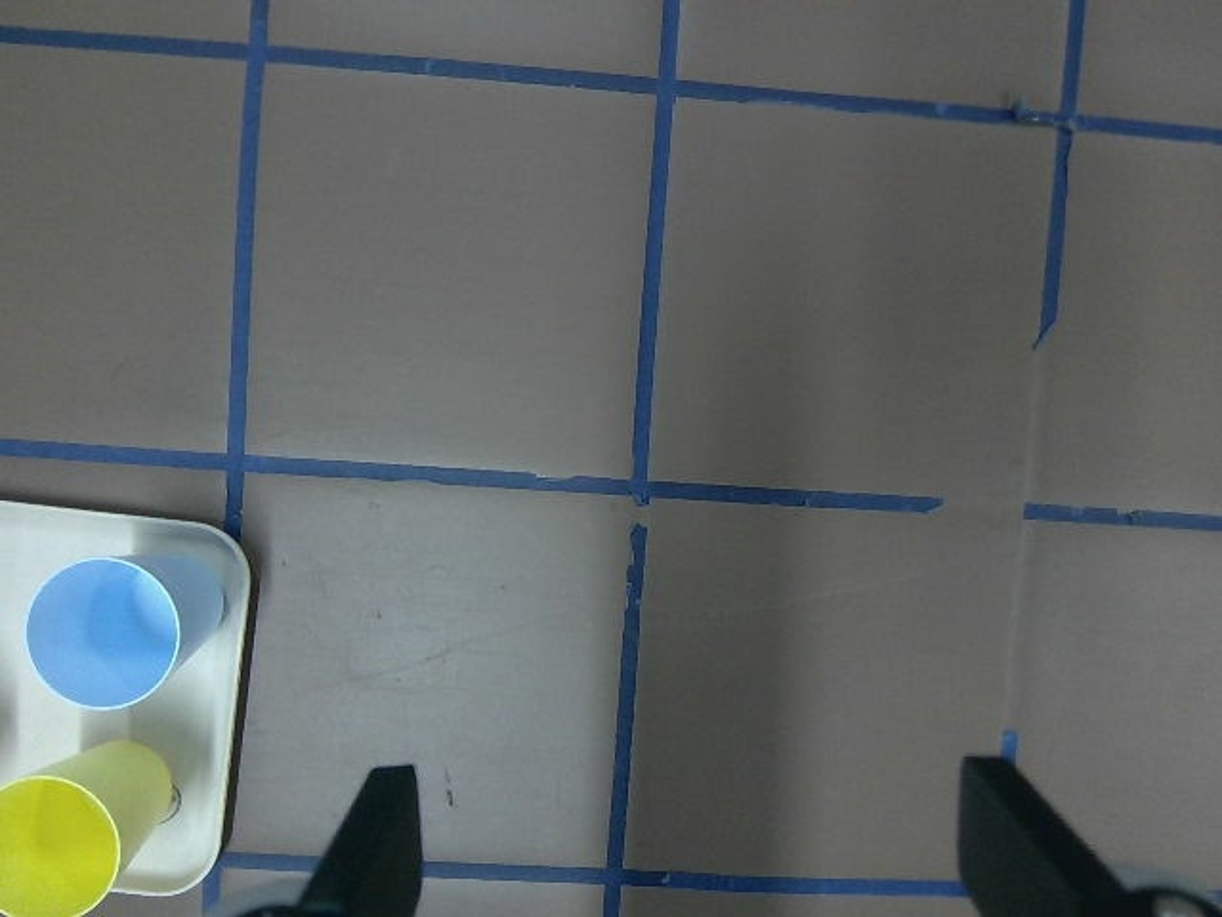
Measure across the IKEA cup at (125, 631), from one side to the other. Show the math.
Real size ≈ 7.7 cm
Edge pixels: (125, 558), (125, 705)
Size in the image = 705 - 558 = 147 px
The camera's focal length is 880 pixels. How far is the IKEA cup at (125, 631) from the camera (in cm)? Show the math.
Depth = focal length × real size / size in the image = 880 × 7.7 / 147 = 46.1 cm
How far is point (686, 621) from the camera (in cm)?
53.7
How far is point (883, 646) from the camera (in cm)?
54.4
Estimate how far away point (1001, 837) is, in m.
0.130
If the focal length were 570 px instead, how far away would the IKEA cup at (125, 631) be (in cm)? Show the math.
Depth = focal length × real size / size in the image = 570 × 7.7 / 147 = 29.9 cm
